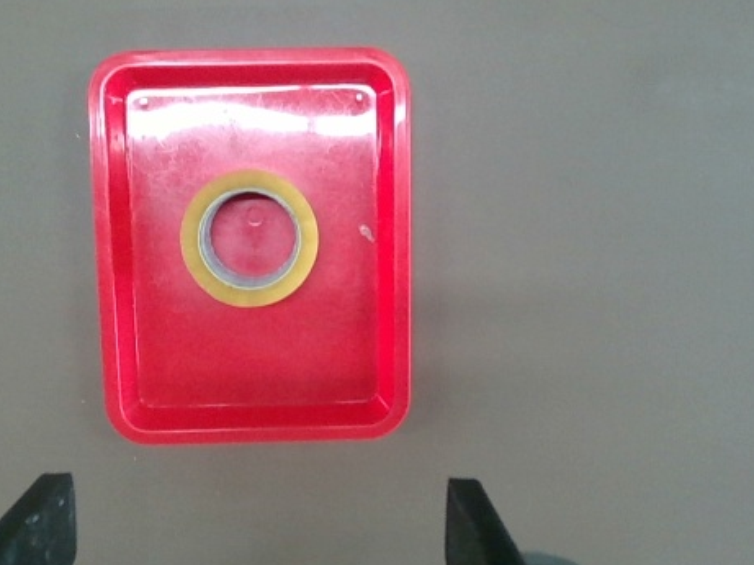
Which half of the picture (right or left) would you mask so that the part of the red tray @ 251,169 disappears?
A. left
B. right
A.
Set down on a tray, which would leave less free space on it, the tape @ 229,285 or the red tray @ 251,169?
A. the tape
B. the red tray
B.
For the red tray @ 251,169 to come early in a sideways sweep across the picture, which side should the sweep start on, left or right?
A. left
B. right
A.
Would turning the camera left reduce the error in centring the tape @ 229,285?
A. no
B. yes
B.
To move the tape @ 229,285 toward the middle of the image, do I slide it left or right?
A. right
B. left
A.
